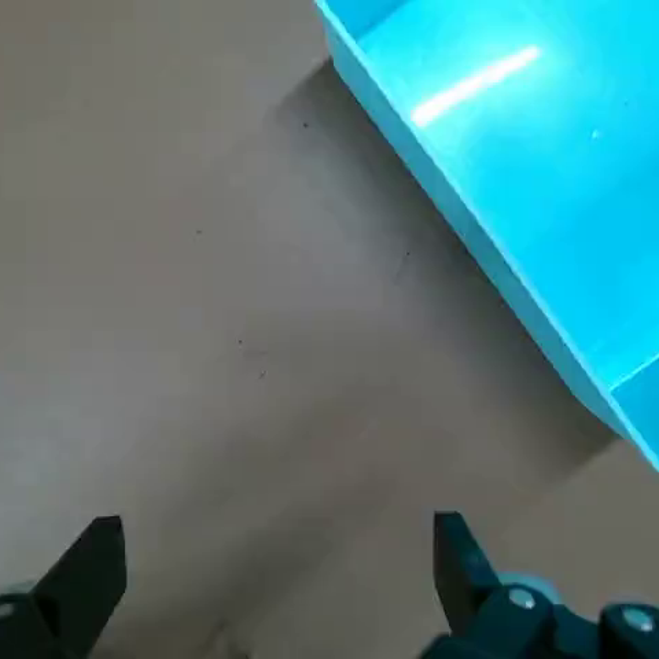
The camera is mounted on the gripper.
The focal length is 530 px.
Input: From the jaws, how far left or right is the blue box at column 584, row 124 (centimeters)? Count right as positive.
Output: 18.8
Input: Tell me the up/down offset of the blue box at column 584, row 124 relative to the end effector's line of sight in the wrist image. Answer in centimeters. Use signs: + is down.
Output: -16.9
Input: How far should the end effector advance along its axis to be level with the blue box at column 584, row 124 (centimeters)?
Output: 21.7
